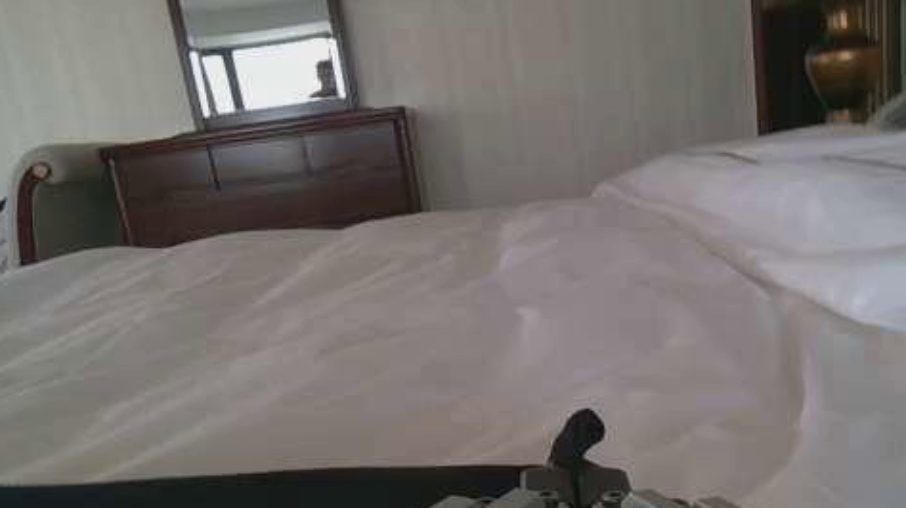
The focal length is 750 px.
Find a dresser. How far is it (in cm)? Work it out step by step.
Location: (337, 169)
Endpoints: (117, 200), (413, 159)
Size in pixels = sqrt((413 - 117)^2 + (200 - 159)^2) = 299 px
Real size ≈ 113.7 cm
Distance = focal length * real size / size in pixels = 750 * 113.7 / 299 = 285.2 cm
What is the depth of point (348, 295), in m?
0.77
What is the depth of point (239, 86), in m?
3.22
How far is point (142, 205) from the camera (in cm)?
285.6
